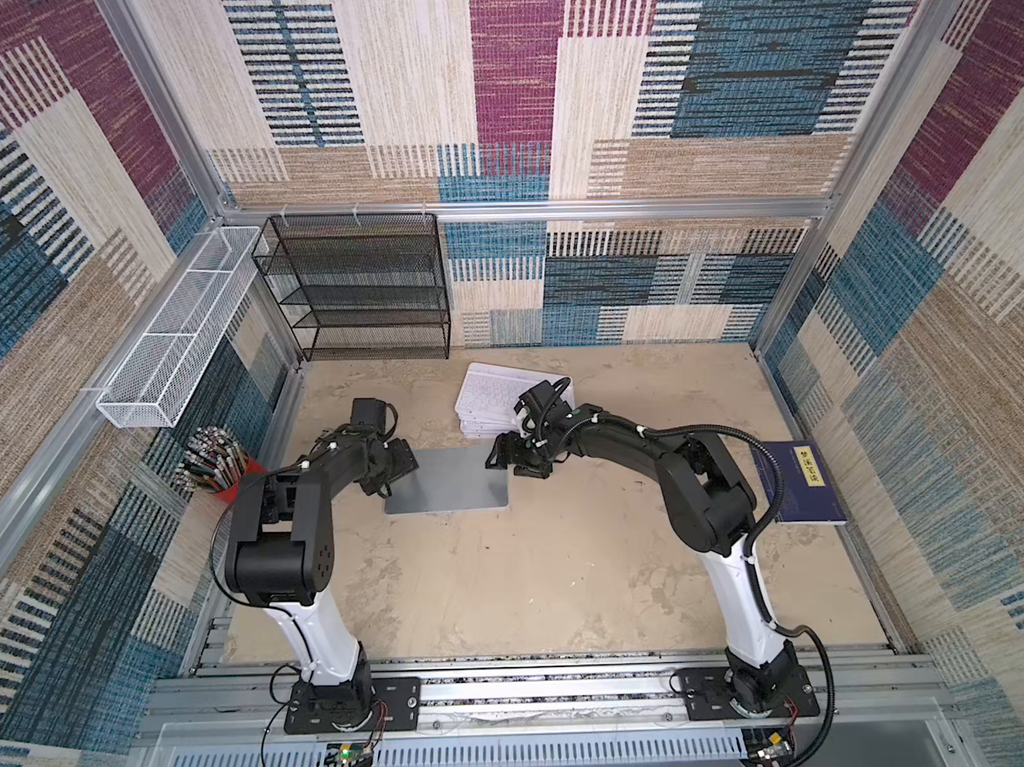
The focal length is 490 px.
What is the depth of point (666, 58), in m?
0.770
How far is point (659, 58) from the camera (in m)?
0.770
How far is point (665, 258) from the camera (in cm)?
109.1
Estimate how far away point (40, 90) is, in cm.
59.5
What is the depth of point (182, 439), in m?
0.850
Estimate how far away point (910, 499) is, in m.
0.815
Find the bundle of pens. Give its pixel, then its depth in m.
(214, 459), 0.834 m
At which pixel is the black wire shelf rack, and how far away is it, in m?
(347, 286), 1.120 m
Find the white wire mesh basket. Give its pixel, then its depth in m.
(160, 372), 0.734 m
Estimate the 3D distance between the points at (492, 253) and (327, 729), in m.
0.909
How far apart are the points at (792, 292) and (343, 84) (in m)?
1.010
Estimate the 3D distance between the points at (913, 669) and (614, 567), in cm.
49.4
